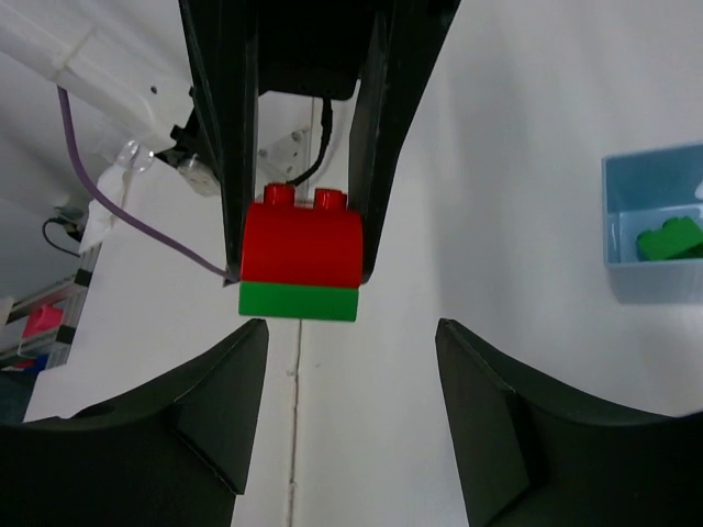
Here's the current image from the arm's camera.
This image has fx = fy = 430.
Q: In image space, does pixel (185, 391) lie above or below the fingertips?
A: In the photo, pixel (185, 391) is below the fingertips.
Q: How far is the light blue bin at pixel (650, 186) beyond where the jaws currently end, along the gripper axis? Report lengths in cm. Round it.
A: 14 cm along the approach axis.
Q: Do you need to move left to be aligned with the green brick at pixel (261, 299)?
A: Yes
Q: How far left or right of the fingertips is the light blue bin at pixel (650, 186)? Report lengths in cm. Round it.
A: Roughly 19 cm right for the light blue bin at pixel (650, 186).
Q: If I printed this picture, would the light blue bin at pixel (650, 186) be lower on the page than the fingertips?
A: No.
